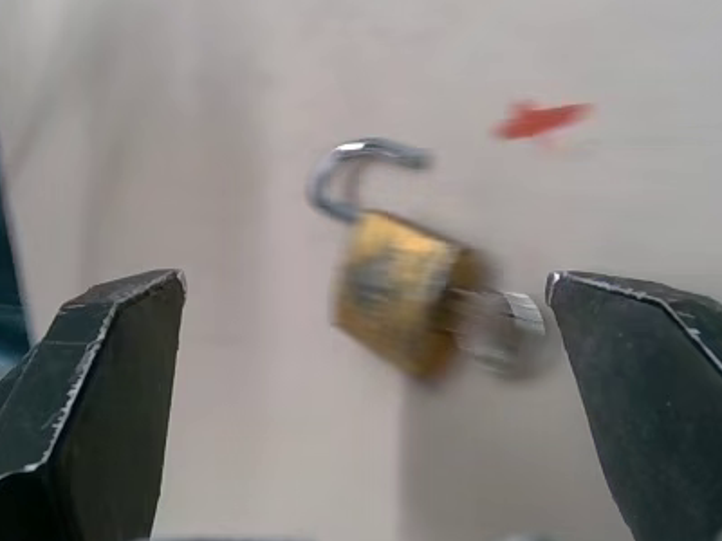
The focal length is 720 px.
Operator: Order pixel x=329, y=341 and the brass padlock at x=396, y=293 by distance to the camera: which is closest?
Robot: brass padlock at x=396, y=293
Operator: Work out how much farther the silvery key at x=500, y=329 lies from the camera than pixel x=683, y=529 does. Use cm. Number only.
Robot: 4.2
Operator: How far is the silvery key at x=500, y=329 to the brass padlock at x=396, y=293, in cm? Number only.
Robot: 1.9
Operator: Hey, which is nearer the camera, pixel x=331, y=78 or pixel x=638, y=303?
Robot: pixel x=638, y=303
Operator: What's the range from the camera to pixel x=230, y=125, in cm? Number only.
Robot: 19.6
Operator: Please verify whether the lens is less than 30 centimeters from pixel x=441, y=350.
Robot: yes
